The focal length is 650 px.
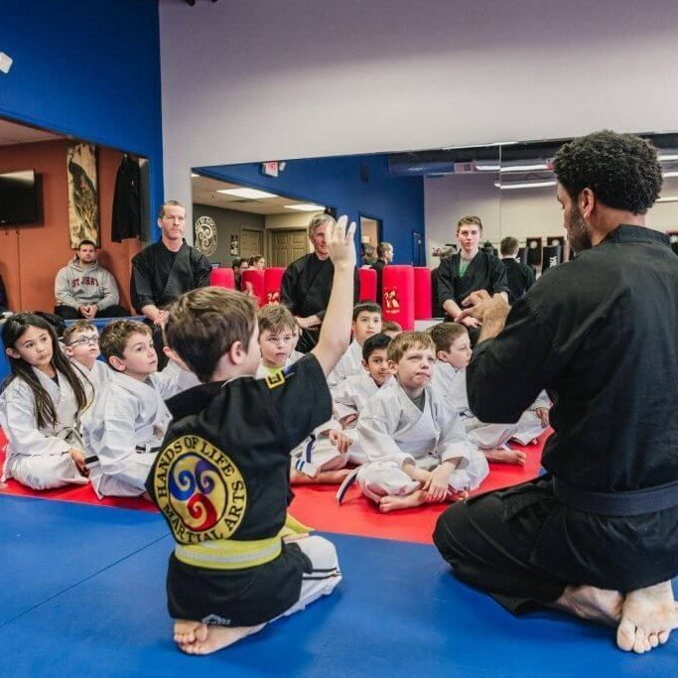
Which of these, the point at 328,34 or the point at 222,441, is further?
the point at 328,34

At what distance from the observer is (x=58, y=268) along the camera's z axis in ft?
27.8

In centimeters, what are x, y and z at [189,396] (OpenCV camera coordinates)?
(-46, 18, 196)

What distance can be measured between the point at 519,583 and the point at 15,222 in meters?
8.39

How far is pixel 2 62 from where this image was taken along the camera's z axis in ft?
18.8

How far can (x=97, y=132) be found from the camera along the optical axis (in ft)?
22.2

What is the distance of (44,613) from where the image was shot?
2197 millimetres

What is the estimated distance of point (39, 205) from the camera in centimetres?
842

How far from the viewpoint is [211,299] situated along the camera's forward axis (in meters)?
1.93

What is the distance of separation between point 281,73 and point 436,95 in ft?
5.70

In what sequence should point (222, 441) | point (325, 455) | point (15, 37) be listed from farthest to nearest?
point (15, 37)
point (325, 455)
point (222, 441)

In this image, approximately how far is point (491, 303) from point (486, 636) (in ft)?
3.61

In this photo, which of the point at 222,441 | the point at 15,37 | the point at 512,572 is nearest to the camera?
the point at 222,441

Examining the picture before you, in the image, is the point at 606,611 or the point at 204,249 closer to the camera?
the point at 606,611

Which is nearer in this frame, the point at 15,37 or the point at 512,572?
the point at 512,572

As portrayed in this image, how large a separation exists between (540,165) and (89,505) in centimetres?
496

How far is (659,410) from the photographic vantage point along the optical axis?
6.29 ft

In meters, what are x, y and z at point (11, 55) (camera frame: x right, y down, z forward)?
(-2.96, -2.57, 5.84)

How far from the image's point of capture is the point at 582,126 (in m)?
6.09

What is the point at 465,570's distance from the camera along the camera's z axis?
2385 mm

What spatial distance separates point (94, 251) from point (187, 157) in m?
1.57

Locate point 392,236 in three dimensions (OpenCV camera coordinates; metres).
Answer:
(0.56, -1.07, 6.79)

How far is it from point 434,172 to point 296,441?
5.15 metres
